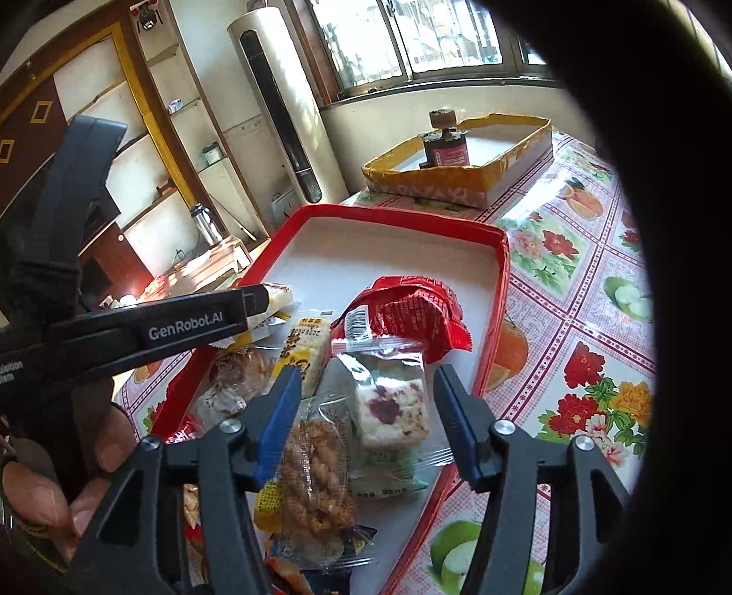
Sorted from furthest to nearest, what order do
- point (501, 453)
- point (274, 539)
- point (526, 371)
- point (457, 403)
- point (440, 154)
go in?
point (440, 154), point (526, 371), point (274, 539), point (457, 403), point (501, 453)

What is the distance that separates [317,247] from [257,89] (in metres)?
1.826

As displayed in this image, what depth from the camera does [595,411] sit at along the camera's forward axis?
0.447ft

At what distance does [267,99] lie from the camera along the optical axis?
4.643ft

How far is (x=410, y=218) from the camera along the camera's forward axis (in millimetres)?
241

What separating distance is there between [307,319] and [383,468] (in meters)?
0.120

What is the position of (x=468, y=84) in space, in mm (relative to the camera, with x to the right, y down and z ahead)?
(463, -969, 983)

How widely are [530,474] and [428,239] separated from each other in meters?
0.209

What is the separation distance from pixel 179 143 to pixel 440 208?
1.901 metres

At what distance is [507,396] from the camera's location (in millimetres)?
168

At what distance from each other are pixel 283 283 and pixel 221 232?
176.2cm

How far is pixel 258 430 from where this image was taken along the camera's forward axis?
0.241 ft

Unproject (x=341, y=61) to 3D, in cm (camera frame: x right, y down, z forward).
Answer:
(-16.5, -162.3, 148.7)

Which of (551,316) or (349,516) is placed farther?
(551,316)

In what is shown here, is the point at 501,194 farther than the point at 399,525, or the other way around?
the point at 501,194

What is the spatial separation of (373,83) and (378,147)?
1.454ft

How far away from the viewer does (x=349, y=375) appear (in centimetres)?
13.7

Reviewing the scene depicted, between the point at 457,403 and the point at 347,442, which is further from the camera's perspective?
the point at 347,442

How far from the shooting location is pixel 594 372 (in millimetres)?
154

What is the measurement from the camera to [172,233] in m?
1.618

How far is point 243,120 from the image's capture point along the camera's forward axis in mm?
1558

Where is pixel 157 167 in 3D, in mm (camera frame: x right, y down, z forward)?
(-1364, -857, 1383)

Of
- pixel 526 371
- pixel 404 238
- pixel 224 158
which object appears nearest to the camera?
pixel 526 371
